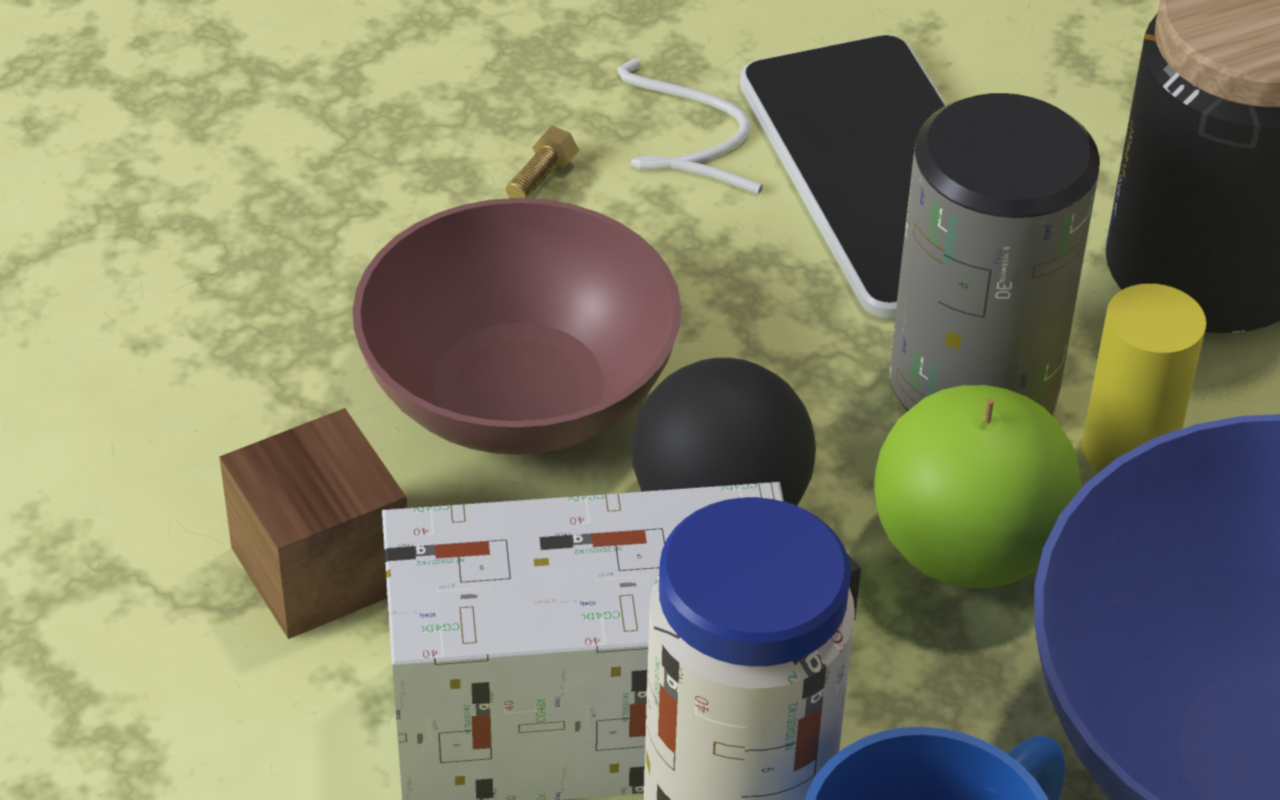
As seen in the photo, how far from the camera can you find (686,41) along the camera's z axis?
124.1 centimetres

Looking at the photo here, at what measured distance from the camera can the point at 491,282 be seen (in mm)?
1110

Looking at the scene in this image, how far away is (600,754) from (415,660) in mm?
81

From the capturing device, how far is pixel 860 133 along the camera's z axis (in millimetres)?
1188

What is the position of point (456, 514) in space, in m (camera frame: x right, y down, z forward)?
(-0.061, 0.038, 0.939)

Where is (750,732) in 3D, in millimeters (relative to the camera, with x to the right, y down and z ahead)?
(33, 98, 839)

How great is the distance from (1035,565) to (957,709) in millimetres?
59

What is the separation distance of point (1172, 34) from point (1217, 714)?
0.822ft

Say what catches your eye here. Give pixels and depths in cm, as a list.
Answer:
- box (528, 641): 90.2 cm
- jar (746, 653): 81.6 cm

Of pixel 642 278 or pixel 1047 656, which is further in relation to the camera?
pixel 642 278

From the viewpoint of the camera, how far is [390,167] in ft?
3.872

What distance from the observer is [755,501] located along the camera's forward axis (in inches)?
33.37

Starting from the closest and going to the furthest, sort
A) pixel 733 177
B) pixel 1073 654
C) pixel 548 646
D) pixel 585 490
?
pixel 548 646
pixel 1073 654
pixel 585 490
pixel 733 177

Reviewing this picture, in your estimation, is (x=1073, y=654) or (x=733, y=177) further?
(x=733, y=177)

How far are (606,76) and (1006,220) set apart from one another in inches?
11.13

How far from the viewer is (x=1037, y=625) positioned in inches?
36.29

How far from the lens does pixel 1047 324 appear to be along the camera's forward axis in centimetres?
103.7

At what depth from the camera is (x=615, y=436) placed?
107.6 cm
